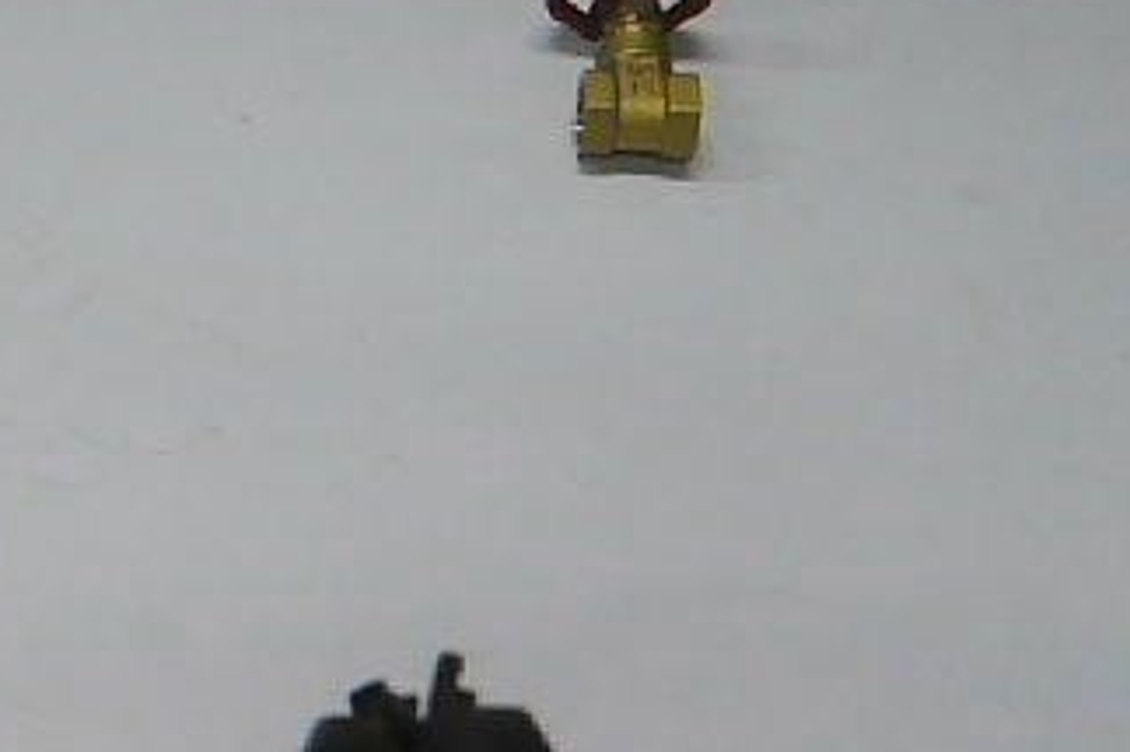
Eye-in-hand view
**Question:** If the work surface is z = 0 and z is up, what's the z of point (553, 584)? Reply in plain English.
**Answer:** Its height is 0cm.

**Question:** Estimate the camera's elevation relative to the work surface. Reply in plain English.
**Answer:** The camera is at 31cm.

